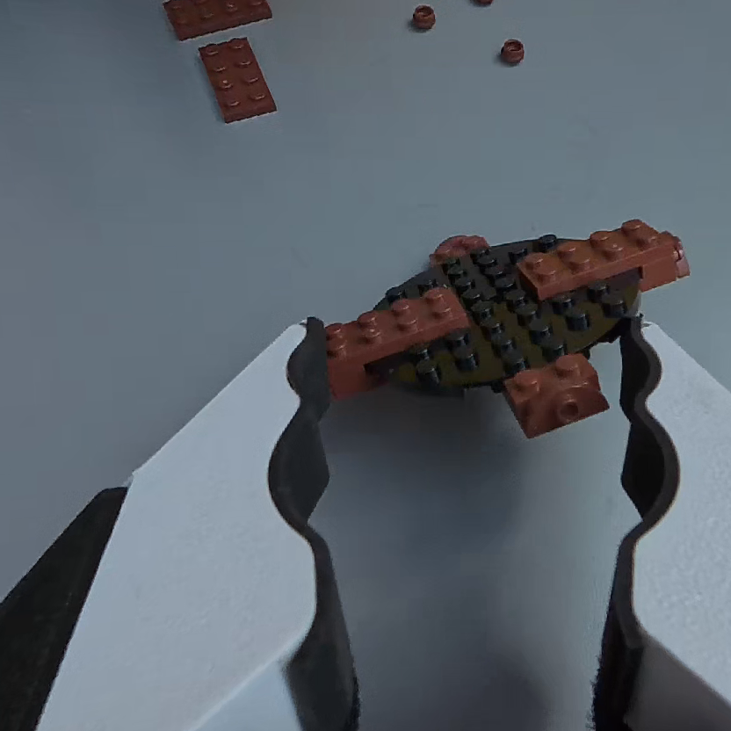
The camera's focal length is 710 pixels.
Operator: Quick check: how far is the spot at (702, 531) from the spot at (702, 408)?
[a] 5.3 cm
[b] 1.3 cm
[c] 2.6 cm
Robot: [c] 2.6 cm
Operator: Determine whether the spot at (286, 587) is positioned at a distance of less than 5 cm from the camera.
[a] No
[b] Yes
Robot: [a] No
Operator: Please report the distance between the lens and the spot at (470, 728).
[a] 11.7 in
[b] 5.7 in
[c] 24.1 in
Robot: [b] 5.7 in
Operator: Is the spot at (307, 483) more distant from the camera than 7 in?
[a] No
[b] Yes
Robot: [a] No
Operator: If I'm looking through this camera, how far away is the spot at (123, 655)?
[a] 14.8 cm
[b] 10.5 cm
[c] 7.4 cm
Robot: [c] 7.4 cm
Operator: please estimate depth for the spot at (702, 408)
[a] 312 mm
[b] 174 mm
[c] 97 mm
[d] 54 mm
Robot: [c] 97 mm
